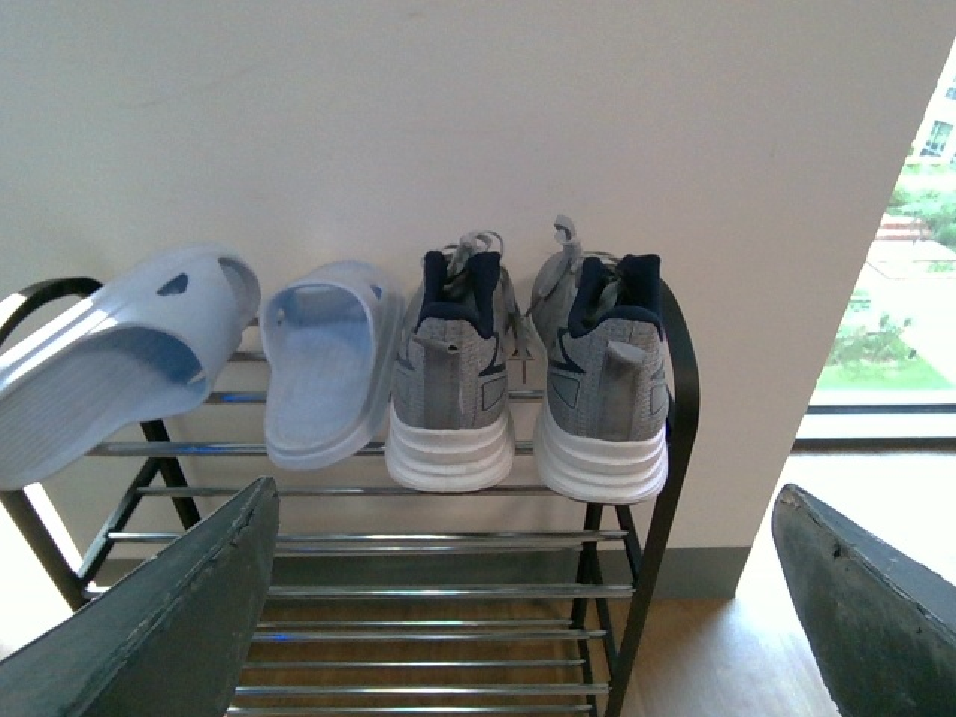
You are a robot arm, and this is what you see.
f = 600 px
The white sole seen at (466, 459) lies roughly 24.9 cm from the fingertips.
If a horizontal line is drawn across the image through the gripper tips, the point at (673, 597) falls below it.
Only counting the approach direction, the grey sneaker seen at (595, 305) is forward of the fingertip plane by 22.5 cm.
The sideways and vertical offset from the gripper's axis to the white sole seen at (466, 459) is 1.5 cm to the left and 15.1 cm down.
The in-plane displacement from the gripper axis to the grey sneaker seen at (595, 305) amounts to 5.6 cm to the right and 6.6 cm down.
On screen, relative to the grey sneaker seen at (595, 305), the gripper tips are lower.
